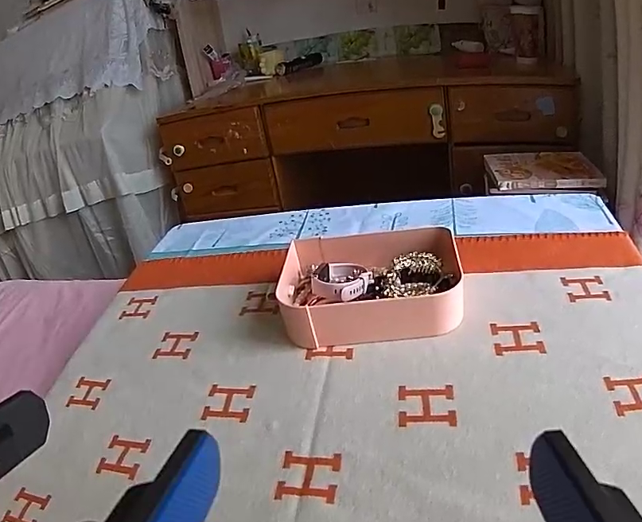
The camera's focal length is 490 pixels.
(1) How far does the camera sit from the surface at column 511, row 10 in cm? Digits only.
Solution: 118.5
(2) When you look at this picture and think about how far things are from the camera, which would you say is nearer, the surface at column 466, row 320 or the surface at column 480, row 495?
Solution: surface at column 480, row 495
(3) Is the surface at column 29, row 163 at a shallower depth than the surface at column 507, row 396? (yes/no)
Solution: No
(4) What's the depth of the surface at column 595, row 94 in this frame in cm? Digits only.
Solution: 99.6
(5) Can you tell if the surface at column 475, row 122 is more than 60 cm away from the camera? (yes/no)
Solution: Yes
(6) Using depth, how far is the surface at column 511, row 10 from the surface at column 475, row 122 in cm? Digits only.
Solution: 39.5
